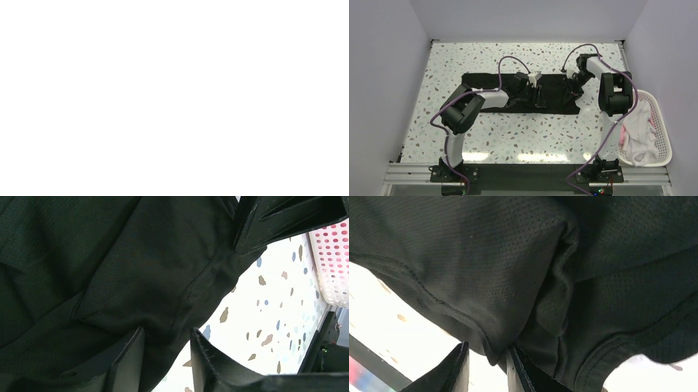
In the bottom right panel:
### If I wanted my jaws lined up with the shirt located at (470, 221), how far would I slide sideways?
left: 0.006 meters

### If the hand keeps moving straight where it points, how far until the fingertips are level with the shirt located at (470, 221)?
approx. 0.012 meters

